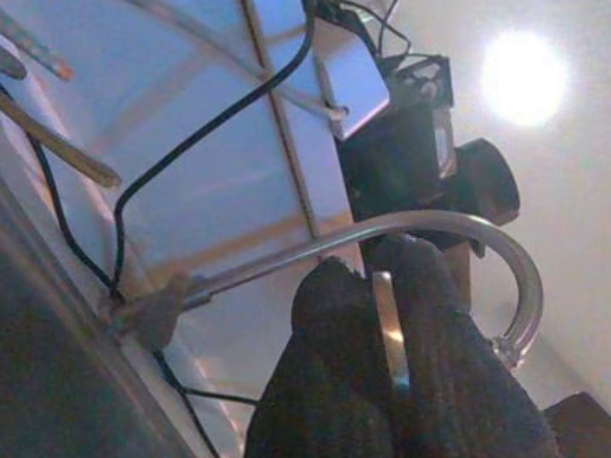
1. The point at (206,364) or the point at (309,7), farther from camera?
The point at (206,364), I'd say.
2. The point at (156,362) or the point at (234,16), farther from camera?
The point at (156,362), I'd say.
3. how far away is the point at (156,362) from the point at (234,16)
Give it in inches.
Straight line: 12.3 in.
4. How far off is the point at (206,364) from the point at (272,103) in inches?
Around 11.9 in, point to point.
